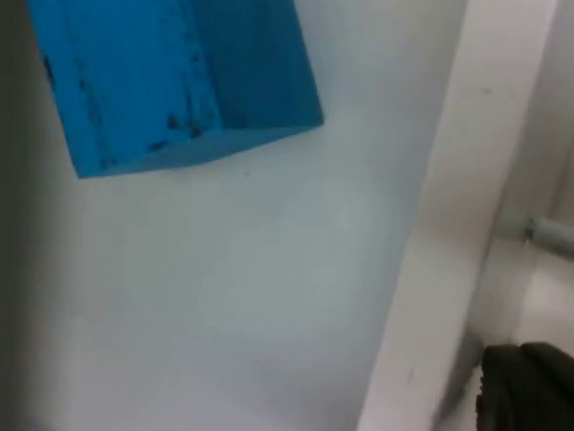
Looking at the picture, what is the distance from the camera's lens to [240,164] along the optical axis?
7.84 inches

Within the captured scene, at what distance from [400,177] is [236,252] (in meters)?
0.066

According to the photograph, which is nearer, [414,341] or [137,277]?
[414,341]

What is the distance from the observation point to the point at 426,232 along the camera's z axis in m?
0.098

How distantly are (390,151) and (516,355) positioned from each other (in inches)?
2.90

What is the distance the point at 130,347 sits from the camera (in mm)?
239

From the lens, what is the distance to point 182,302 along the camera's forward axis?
0.726 feet

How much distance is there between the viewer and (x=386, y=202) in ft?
0.561

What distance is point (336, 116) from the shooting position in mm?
177

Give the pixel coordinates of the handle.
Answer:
(559,236)

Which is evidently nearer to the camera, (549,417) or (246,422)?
(549,417)

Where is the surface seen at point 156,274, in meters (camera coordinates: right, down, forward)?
(-0.050, 0.022, 0.226)

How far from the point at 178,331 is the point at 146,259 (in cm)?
3.0

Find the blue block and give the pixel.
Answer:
(165, 76)

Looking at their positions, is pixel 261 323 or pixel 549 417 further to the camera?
pixel 261 323

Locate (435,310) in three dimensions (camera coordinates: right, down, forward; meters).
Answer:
(0.025, 0.016, 0.099)

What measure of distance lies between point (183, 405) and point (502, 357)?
0.492ft

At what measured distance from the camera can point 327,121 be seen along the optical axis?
0.178m

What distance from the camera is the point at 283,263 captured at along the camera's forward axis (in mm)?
194
